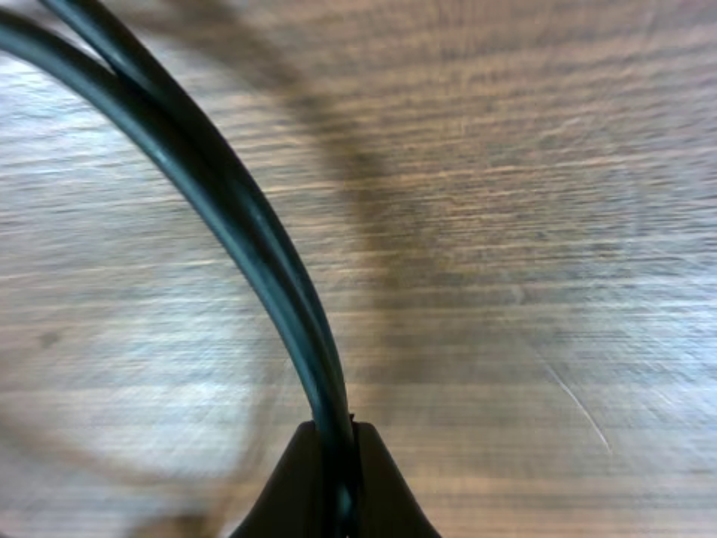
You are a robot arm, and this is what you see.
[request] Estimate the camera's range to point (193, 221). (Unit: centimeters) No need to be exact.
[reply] Roughly 9 cm from the viewpoint.
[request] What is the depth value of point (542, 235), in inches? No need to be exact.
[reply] Its depth is about 4 in.
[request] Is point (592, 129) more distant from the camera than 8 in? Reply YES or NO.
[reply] NO
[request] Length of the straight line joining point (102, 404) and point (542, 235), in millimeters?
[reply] Close to 109 mm.
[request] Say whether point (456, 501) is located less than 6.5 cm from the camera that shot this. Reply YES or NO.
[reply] NO
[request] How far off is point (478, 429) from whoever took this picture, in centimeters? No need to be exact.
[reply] Around 11 cm.
